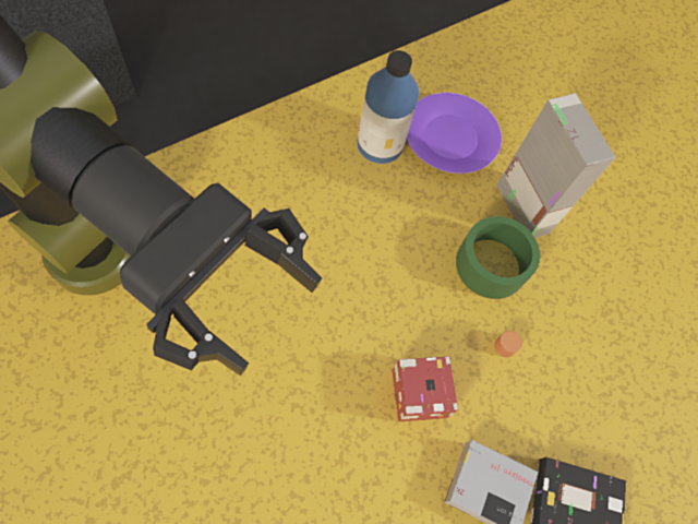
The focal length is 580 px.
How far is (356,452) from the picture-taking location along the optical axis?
0.658 meters

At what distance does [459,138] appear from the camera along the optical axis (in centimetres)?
85.3

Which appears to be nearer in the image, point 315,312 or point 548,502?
point 548,502

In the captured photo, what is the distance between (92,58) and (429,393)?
49.72 inches

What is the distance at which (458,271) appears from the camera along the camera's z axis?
761 millimetres

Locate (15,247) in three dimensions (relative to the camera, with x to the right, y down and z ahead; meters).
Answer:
(-0.413, -0.018, 0.723)

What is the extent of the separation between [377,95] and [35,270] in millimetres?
471

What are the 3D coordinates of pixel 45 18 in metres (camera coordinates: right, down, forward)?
(-0.674, -0.541, 1.292)

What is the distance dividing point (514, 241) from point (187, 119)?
3.754 feet

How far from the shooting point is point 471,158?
2.734ft

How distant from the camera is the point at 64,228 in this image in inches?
23.66

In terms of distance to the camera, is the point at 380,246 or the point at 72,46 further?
the point at 72,46

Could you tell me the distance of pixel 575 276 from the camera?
2.555ft

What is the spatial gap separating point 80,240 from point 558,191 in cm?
54.2

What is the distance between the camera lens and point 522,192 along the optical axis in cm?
76.7

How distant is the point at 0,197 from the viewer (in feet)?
4.819

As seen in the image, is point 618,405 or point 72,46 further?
point 72,46
